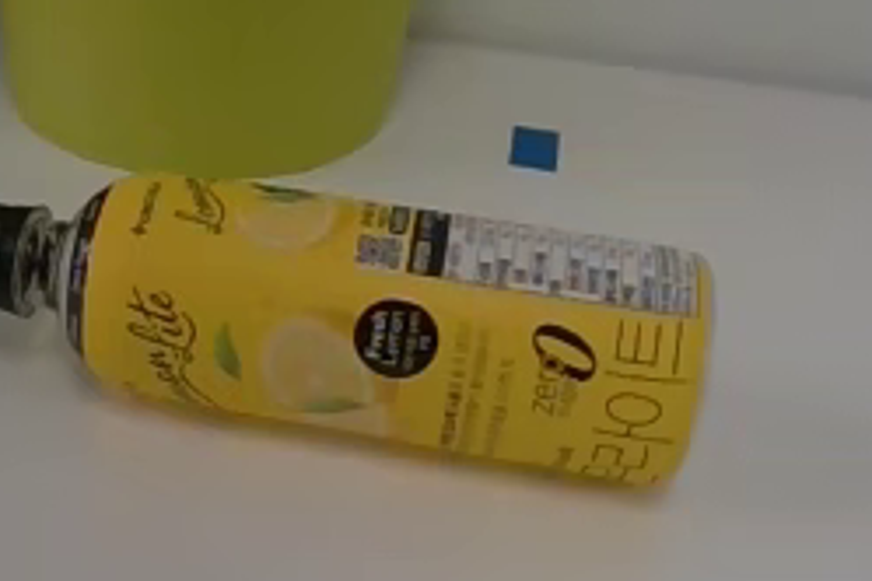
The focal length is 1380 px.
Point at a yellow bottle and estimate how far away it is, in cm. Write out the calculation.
Pixel: (341, 323)
Edges: (307, 433), (345, 201)
Apparent span = sqrt((345 - 307)^2 + (433 - 201)^2) = 235 px
Actual span ≈ 6.3 cm
Depth = focal length * actual span / apparent span = 1380 * 6.3 / 235 = 37.0 cm
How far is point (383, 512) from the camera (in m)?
0.362
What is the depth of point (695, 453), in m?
0.394
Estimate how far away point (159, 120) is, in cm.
50.3
